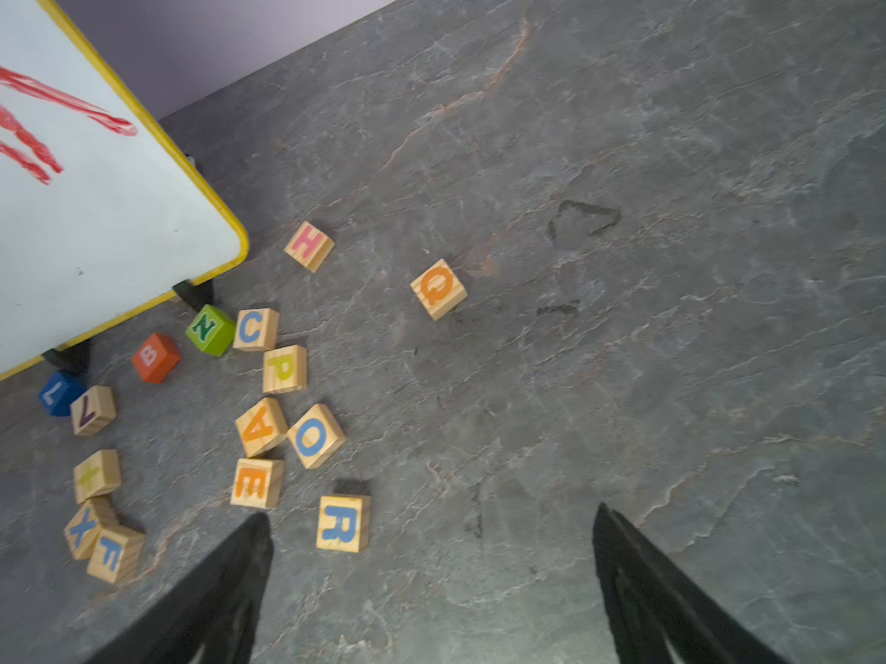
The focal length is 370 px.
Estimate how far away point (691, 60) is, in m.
0.278
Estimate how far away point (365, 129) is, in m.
0.349
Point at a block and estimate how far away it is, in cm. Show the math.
Position in the image: (437, 286)
Edges: (425, 272), (452, 307)
Size in the image = √((452 − 425)² + (307 − 272)²) = 44 px
Actual size ≈ 3.2 cm
Depth = focal length × actual size ÷ size in the image = 370 × 3.2 ÷ 44 = 26.9 cm
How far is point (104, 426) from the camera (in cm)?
33.7
